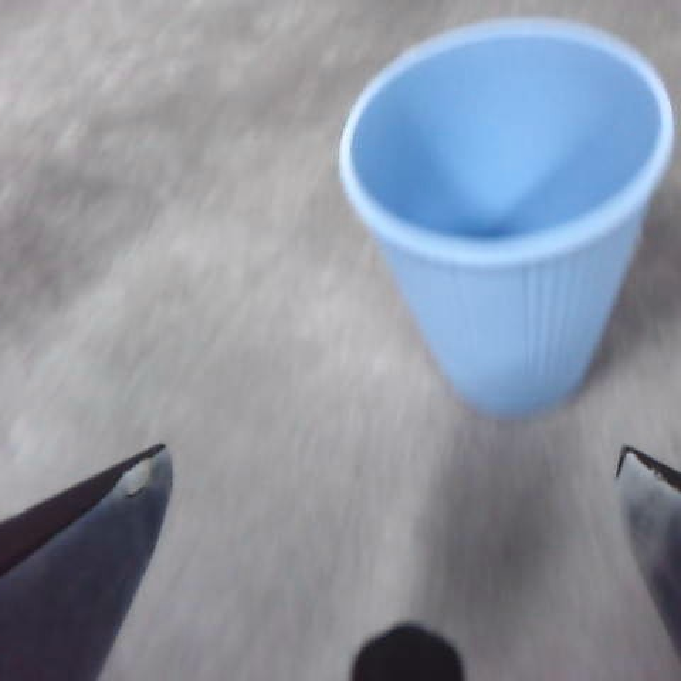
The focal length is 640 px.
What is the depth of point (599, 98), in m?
0.175
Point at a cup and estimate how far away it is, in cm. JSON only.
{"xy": [504, 156], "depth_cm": 20.9}
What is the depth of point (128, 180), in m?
0.346
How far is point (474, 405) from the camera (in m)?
0.235
